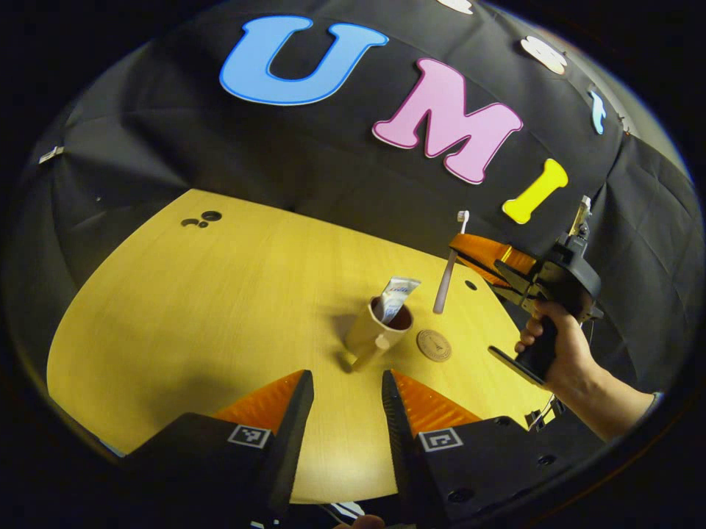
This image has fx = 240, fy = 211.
camera to the surface at (429, 419) distance pls
A rough figure will do. Reply in plain English.
=> In camera coordinates, the surface at (429, 419) has a depth of 3 in.
Where in the image do you see the round brown coaster, and how far from the camera (in inches)?
=> (434, 344), 17 in
Which is nearer to the camera, would you say: the white toothpaste tube or the surface at (169, 171)? Reply in plain English.
=> For the white toothpaste tube versus the surface at (169, 171), closer to the camera is the white toothpaste tube.
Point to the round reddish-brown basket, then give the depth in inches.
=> This photo doesn't show any round reddish-brown basket.
Say whether the surface at (235, 294) is located less than 30 in from the camera that shot this.
=> Yes
Can you see the wooden desktop?
=> Yes
